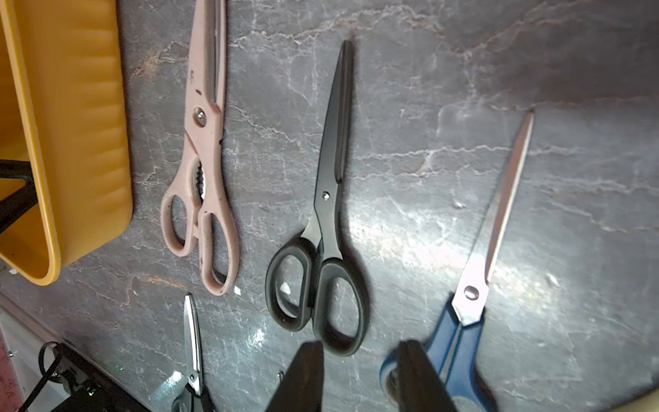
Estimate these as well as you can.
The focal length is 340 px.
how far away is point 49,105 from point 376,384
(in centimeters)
25.4 cm

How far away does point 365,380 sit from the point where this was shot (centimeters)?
23.3 cm

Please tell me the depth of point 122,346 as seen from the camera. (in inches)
16.2 in

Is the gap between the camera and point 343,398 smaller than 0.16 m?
no

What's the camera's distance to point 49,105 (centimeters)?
20.8 cm

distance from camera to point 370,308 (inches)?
8.2 in

